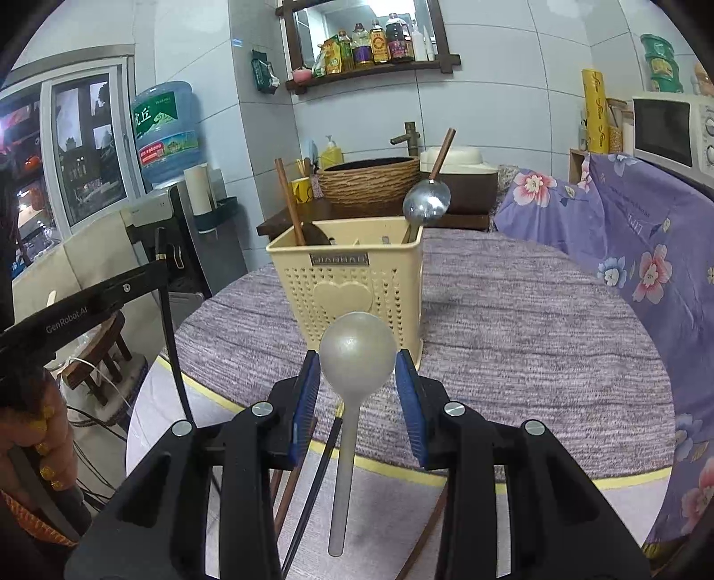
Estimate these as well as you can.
Prompt: Is the spot at 476,379 in front of the spot at 503,258, as seen from the camera?
Response: yes

Prompt: distance from the spot at 311,252 to the spot at 476,379? Report lengths in centimeters. Reply in plain English.
Response: I'd say 21.2 cm.

Prompt: Where along the depth axis is the spot at 527,314, counting from the camera? Report lengths in centimeters. Reply in plain English.
Response: 32.7 cm.

